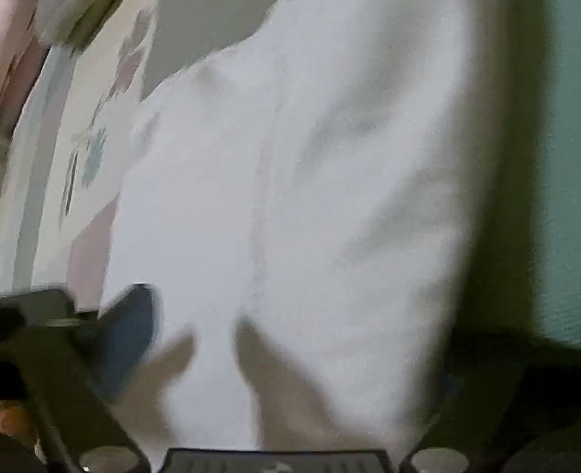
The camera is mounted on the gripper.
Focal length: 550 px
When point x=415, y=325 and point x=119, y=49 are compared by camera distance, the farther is point x=119, y=49.
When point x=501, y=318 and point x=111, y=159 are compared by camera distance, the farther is point x=111, y=159.
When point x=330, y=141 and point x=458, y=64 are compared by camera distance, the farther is point x=330, y=141.
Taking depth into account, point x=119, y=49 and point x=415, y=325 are 549 millimetres apart.
